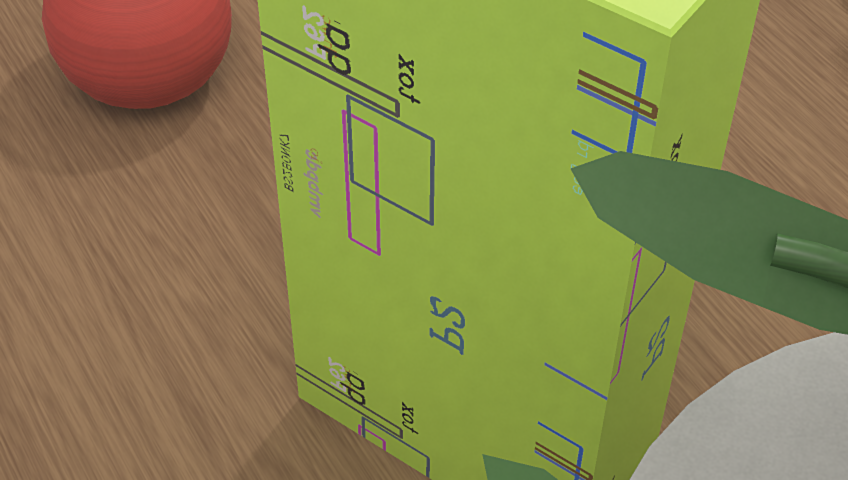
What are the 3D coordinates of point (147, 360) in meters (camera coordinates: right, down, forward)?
(-0.078, 0.034, 0.411)

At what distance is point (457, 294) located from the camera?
12.58 inches

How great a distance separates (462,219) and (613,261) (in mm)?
37

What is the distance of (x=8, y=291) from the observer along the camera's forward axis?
0.427 m

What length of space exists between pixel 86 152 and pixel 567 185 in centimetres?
23.5

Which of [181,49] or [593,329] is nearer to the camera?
[593,329]

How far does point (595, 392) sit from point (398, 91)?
7.9 centimetres

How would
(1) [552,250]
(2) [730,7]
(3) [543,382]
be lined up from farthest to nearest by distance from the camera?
1. (3) [543,382]
2. (1) [552,250]
3. (2) [730,7]

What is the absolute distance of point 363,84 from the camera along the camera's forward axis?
291mm

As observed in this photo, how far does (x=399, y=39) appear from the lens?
27.5cm

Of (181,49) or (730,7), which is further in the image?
(181,49)

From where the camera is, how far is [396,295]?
1.101 ft

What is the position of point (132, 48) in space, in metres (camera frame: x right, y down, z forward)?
(-0.088, -0.058, 0.439)

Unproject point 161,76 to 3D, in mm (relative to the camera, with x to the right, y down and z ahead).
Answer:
(-81, -51, 448)

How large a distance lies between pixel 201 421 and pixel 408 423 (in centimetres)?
6.2

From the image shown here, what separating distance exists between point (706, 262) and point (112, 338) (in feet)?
0.909

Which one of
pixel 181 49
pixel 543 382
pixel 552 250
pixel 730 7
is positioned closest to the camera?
pixel 730 7

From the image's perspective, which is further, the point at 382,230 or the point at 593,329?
the point at 382,230

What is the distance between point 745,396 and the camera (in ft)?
0.844

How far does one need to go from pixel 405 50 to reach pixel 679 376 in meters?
0.169

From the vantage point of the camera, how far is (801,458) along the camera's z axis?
0.816 ft

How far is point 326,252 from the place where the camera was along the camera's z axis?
1.123 feet

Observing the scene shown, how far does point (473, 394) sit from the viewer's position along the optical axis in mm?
343
